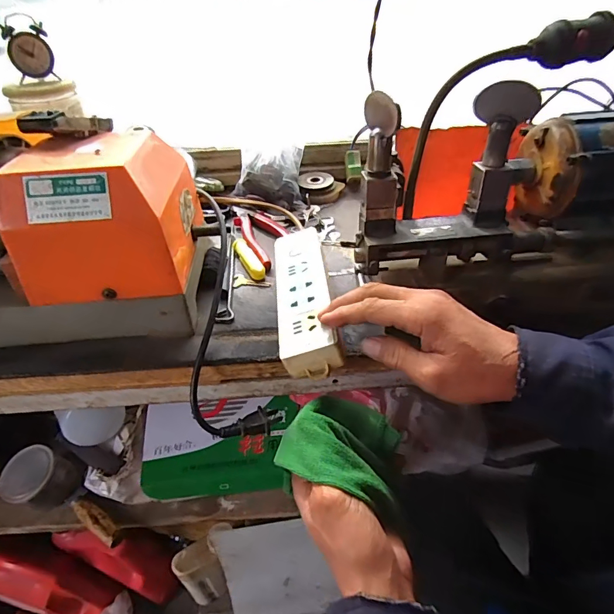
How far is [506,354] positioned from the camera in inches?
11.32

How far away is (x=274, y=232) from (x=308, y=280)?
6.51 inches

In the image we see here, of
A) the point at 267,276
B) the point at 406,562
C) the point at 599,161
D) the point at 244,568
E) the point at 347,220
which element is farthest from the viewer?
the point at 244,568

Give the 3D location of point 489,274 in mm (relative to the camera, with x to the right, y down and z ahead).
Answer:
(175, -31, 399)

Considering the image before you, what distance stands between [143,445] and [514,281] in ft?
1.770

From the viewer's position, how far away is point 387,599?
26.2 cm

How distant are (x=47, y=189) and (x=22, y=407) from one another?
228 millimetres

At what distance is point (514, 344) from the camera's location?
298 millimetres

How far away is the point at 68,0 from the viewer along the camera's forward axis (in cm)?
51.3

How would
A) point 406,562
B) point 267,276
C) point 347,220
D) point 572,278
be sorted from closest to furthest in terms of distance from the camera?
point 406,562 < point 572,278 < point 267,276 < point 347,220

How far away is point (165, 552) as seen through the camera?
84.1 centimetres

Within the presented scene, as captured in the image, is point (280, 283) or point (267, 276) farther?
point (267, 276)

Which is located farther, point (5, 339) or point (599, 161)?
point (5, 339)

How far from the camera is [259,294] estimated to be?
0.467m

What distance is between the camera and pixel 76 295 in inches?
14.70

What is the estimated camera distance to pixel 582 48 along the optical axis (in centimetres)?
35.5

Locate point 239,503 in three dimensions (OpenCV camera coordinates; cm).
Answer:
(-10.8, 31.1, 66.4)

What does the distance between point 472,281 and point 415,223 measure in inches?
3.07

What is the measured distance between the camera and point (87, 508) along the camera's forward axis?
63.3cm

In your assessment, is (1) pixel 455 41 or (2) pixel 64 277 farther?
(1) pixel 455 41

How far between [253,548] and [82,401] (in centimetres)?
49.7

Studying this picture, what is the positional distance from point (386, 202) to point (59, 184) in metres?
0.269

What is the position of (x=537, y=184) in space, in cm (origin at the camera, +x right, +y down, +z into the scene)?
(21.7, -11.6, 39.3)
